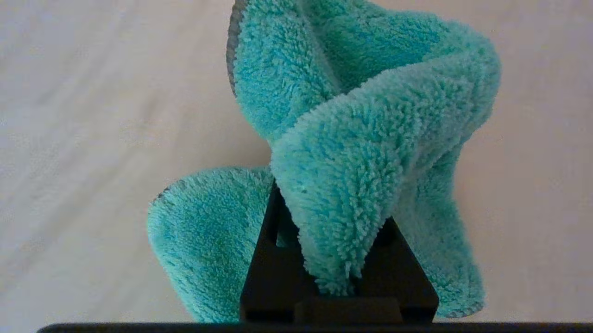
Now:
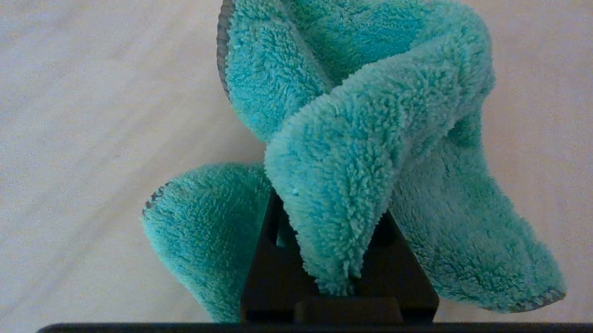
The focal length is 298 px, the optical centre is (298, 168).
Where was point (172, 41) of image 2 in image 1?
[105, 69]
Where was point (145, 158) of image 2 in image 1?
[73, 181]
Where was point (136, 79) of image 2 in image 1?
[68, 106]
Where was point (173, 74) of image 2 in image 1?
[104, 100]
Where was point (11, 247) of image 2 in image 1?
out of view
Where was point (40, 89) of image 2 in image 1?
out of view
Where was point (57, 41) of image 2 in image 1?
out of view
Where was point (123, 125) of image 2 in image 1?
[54, 151]
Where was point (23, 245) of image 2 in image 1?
out of view
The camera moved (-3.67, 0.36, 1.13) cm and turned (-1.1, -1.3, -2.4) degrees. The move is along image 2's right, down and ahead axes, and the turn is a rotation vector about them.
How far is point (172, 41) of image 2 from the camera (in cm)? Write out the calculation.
In image 1: (105, 69)
Lens distortion: small
Without the rotation = (105, 69) rotated by (1.1, 1.3, 2.4) degrees = (118, 56)
Shift in x = 118 - 172 = -54 px
Pixels from centre = 118 - 298 = -180 px
Depth = (focal length * move right - pixels from centre * move ahead) / shift = (298 * (-3.67) - (-180) * 1.13) / (-54) = (-1093.66 - (-203.4)) / (-54) = -890.26 / (-54) = 16.5 cm
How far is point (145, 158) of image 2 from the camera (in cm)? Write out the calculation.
In image 1: (73, 181)
Lens distortion: small
Without the rotation = (73, 181) rotated by (1.1, 1.3, 2.4) degrees = (83, 166)
Shift in x = 83 - 145 = -62 px
Pixels from centre = 83 - 298 = -215 px
Depth = (focal length * move right - pixels from centre * move ahead) / shift = (298 * (-3.67) - (-215) * 1.13) / (-62) = (-1093.66 - (-242.95)) / (-62) = -850.71 / (-62) = 13.7 cm
